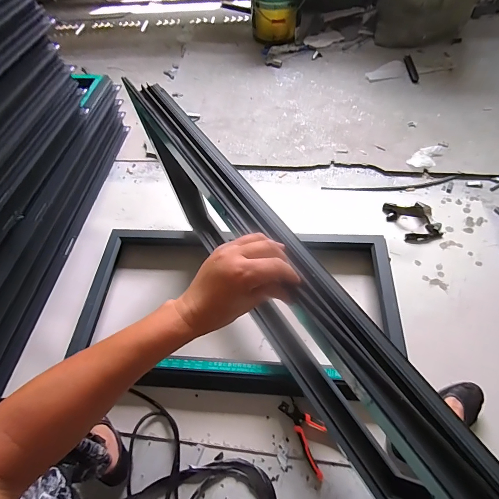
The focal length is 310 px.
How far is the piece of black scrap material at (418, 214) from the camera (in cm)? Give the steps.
Edges: (383, 205), (441, 237)
Actual span ≈ 22.2 cm
Span in pixels = sqrt((441 - 383)^2 + (237 - 205)^2) = 66 px
Depth = focal length * actual span / span in pixels = 310 * 22.2 / 66 = 104.3 cm
